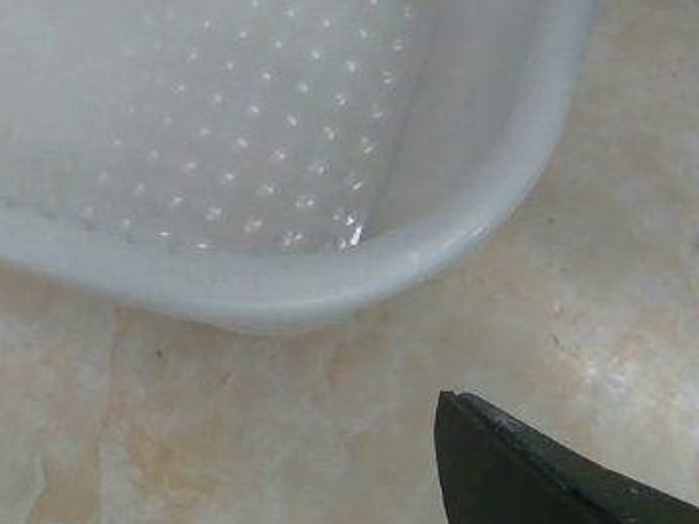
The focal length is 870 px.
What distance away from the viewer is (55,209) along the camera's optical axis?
1.238 ft

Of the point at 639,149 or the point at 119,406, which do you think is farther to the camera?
the point at 639,149

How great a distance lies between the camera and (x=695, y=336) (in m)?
0.384

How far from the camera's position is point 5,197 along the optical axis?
377mm

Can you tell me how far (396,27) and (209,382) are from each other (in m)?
0.189

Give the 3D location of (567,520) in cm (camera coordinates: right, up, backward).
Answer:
(2.4, -2.9, -10.3)

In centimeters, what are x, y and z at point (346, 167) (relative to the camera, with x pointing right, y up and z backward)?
(-0.3, 4.2, -39.6)

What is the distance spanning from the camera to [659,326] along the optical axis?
385 mm

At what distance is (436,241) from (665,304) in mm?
194

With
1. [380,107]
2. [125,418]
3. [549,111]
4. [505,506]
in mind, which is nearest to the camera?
[505,506]

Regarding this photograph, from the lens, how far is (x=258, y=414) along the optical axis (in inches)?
14.05

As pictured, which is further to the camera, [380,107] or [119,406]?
[380,107]

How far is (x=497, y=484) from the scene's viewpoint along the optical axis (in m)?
0.124

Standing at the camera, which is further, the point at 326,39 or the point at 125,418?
the point at 326,39

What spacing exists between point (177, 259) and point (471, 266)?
188mm

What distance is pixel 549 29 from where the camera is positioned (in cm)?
25.8

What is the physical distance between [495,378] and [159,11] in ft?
0.755

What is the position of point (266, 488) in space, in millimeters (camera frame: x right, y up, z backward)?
(-34, -92, -348)

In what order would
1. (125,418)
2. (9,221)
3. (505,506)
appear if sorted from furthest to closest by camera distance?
1. (125,418)
2. (9,221)
3. (505,506)

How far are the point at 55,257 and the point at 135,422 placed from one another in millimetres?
147

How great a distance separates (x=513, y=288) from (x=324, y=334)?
8.2 cm

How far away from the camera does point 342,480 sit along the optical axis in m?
0.351

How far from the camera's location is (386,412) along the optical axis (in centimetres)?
36.2
